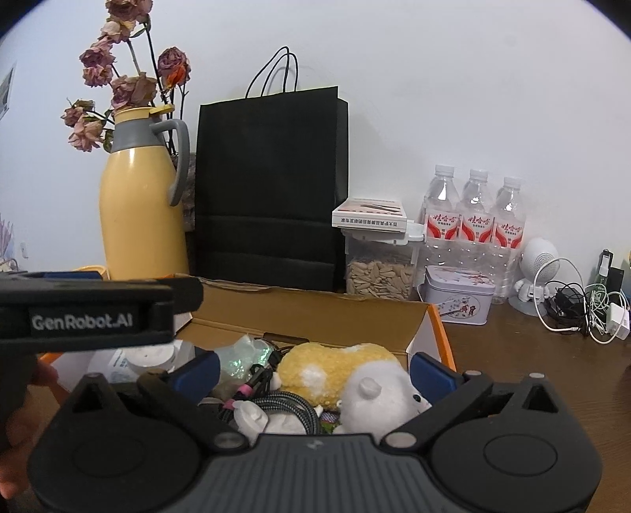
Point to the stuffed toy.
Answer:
(355, 379)

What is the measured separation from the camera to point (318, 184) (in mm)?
402

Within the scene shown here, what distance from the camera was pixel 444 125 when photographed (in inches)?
16.54

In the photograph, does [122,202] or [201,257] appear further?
[201,257]

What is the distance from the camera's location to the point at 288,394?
0.679 ft

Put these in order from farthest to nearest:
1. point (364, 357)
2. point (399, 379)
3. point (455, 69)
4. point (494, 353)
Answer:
1. point (455, 69)
2. point (494, 353)
3. point (364, 357)
4. point (399, 379)

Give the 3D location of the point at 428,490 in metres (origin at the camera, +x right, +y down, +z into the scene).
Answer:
(0.020, 0.037, 0.040)

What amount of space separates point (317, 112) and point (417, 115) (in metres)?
0.192

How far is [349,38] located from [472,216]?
392 mm

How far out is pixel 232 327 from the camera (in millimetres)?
368

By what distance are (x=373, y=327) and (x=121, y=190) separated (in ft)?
1.248

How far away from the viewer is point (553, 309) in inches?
16.32

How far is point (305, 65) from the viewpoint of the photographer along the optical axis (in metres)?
0.435

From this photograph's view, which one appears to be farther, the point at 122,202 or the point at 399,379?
the point at 122,202

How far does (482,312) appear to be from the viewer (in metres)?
0.388

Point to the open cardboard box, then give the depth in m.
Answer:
[304,312], 0.334 m

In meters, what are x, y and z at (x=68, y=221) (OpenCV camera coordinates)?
(-0.880, -0.221, 0.745)

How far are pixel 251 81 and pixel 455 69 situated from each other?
0.388 meters

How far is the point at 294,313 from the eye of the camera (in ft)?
1.109
